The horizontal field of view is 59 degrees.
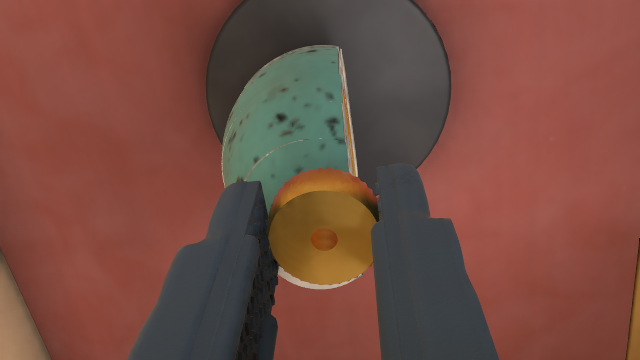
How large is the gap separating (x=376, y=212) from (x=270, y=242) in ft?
0.092

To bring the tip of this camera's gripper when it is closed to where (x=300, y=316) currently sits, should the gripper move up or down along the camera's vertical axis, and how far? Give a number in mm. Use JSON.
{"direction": "down", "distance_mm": 88}

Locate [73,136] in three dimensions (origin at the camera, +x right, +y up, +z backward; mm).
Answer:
(-153, 27, -353)

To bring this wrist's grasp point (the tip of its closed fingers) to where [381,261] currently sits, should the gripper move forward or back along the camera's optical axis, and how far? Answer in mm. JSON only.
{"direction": "back", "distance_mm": 45}

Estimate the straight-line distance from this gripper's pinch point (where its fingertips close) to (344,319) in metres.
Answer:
0.271

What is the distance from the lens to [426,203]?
0.128 metres

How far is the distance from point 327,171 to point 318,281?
0.096 feet

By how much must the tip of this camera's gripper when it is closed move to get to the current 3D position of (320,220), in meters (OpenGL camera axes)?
(-0.001, 0.000, 0.011)

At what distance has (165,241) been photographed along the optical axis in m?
0.384

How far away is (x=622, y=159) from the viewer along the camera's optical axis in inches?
13.69

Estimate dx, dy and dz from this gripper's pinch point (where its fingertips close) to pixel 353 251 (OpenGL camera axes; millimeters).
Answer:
(7, -8, 8)

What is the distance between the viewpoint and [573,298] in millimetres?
394

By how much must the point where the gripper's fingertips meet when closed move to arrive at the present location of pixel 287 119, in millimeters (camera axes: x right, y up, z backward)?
(-12, 31, -40)

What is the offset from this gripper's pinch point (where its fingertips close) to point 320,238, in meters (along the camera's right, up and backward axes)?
(-0.001, -0.005, 0.003)

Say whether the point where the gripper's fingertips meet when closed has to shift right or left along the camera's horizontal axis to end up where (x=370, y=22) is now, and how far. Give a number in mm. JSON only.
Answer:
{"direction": "right", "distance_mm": 25}

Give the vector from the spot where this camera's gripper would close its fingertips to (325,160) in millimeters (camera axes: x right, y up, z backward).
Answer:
(0, 17, -26)

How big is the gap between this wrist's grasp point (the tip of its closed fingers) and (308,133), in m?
0.042

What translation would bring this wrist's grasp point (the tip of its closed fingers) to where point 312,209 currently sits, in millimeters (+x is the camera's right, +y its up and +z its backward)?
(-3, 3, 13)

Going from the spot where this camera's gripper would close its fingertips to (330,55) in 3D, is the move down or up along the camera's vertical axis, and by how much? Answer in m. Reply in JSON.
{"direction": "up", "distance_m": 0.060}

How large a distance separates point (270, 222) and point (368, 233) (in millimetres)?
25
